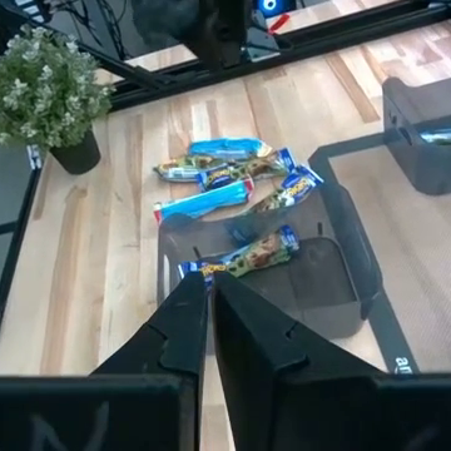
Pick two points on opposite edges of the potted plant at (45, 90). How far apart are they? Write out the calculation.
Real size: about 15.8 cm
Edge pixels: (24, 144), (68, 37)
Apparent size = sqrt((68 - 24)^2 + (144 - 37)^2) = 116 px
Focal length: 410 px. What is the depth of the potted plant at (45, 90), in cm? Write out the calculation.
Distance from the camera = focal length * real size / apparent size = 410 * 15.8 / 116 = 55.8 cm
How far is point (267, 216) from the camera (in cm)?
48.5
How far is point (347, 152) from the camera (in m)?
0.54
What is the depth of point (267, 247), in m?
0.45
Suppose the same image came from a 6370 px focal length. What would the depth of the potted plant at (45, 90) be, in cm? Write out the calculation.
Distance from the camera = focal length * real size / apparent size = 6370 * 15.8 / 116 = 867.6 cm
